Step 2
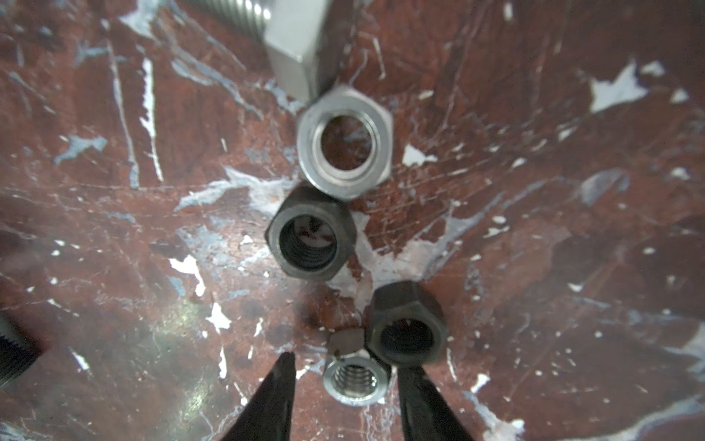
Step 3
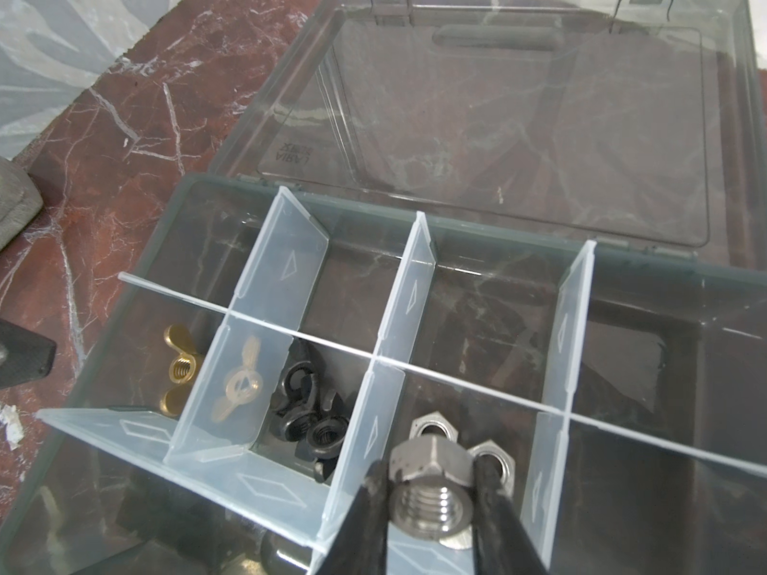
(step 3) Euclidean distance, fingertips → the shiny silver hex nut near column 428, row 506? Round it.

Approximately 1 cm.

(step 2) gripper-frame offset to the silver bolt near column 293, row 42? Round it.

Go 1 cm left, 9 cm up and 1 cm back.

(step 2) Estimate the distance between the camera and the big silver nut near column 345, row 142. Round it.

About 7 cm from the camera.

